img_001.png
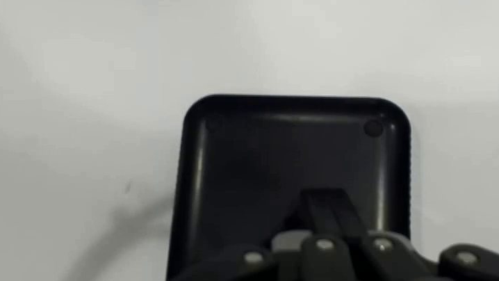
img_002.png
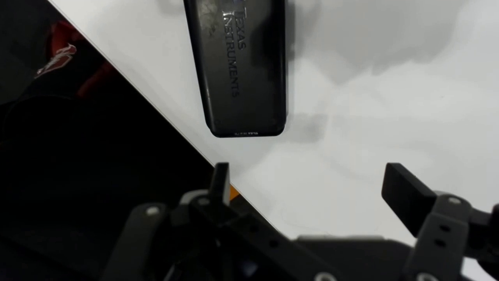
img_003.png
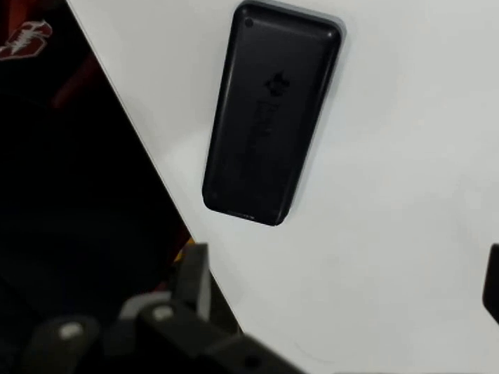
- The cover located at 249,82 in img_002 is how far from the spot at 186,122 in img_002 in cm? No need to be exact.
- It's about 9 centimetres.
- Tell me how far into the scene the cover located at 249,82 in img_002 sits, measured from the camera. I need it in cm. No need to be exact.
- Roughly 27 centimetres from the viewpoint.
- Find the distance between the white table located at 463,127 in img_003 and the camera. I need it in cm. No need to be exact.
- 43 centimetres or so.
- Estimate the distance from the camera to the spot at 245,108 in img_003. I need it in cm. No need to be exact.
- About 44 centimetres from the camera.
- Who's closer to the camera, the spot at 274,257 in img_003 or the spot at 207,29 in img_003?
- The spot at 207,29 in img_003.
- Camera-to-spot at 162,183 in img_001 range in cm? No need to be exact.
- Approximately 20 centimetres.
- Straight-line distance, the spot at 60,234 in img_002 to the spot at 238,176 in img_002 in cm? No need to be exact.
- ~19 centimetres
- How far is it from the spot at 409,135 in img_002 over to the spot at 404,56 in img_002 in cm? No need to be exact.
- They're about 9 centimetres apart.
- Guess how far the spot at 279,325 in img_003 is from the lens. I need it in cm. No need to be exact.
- Roughly 60 centimetres from the viewpoint.
